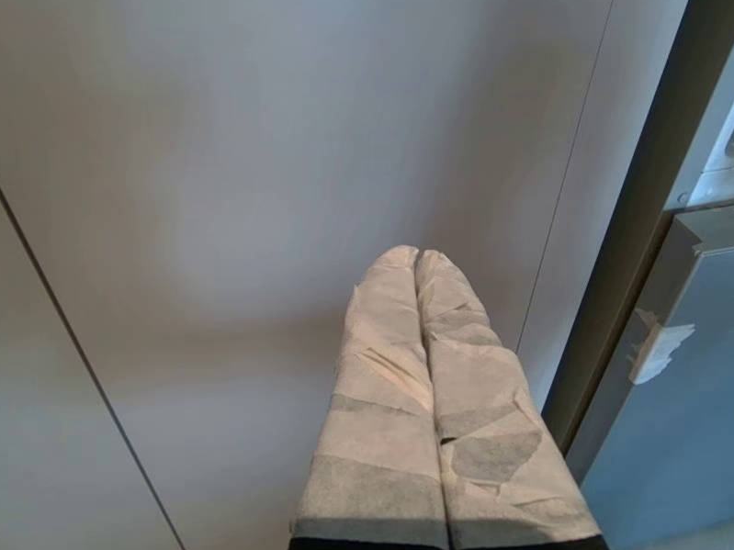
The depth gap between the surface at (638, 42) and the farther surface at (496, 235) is 10 cm.
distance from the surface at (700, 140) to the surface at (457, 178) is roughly 22 cm
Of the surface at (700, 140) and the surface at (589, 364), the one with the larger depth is the surface at (589, 364).
